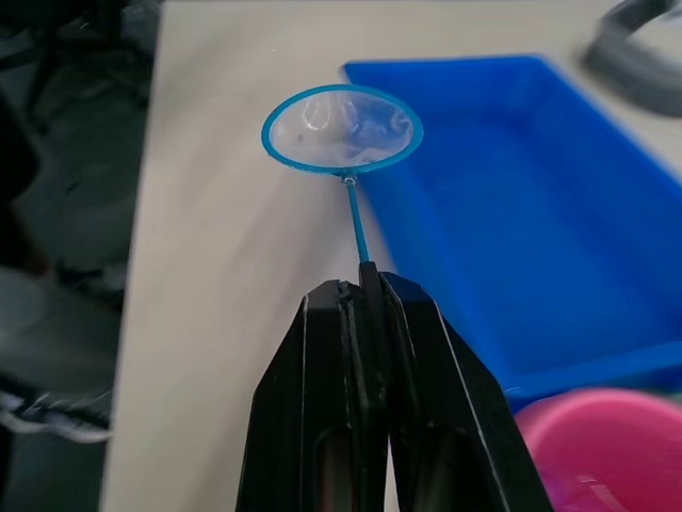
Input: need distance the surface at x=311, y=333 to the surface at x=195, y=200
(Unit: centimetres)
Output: about 29.3 centimetres
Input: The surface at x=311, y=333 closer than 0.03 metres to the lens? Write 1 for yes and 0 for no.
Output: 0
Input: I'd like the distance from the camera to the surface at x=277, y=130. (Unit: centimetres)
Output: about 20.3 centimetres
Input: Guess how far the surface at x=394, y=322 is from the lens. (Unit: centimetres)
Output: about 7.1 centimetres
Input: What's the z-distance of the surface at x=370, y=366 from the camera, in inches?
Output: about 2.6 inches
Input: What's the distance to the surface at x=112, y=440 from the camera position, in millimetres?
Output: about 214 millimetres
